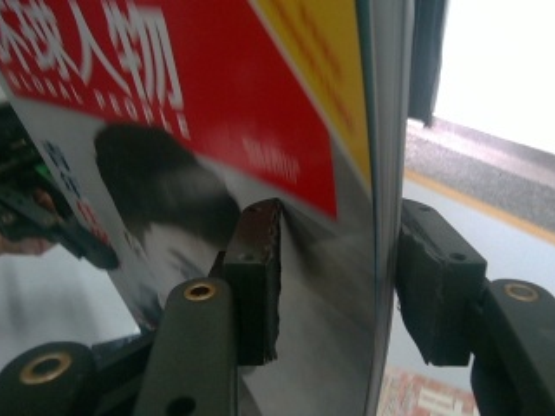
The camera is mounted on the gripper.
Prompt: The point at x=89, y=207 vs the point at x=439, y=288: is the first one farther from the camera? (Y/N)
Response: Y.

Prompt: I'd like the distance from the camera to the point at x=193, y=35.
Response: Its depth is about 3.4 inches.

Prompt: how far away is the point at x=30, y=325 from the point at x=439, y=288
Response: 17.1 inches or so.

